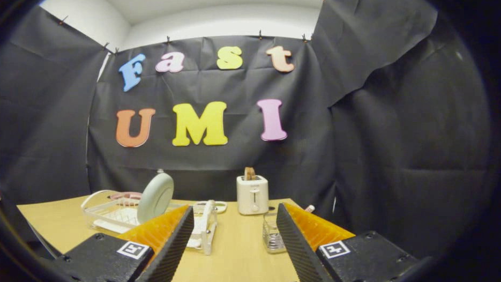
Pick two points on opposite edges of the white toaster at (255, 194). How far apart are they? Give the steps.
True size ≈ 12.1 cm
Opposite edges: (236, 195), (267, 194)
Size in pixels = √((267 - 236)² + (195 - 194)²) = 31 px
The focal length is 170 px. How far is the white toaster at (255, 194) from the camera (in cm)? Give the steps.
Depth = focal length · true size / size in pixels = 170 · 12.1 / 31 = 66.4 cm
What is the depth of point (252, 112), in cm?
109.5
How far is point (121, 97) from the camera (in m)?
1.035
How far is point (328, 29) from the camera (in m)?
0.805
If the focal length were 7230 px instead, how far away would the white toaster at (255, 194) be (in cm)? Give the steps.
Depth = focal length · true size / size in pixels = 7230 · 12.1 / 31 = 2822.0 cm
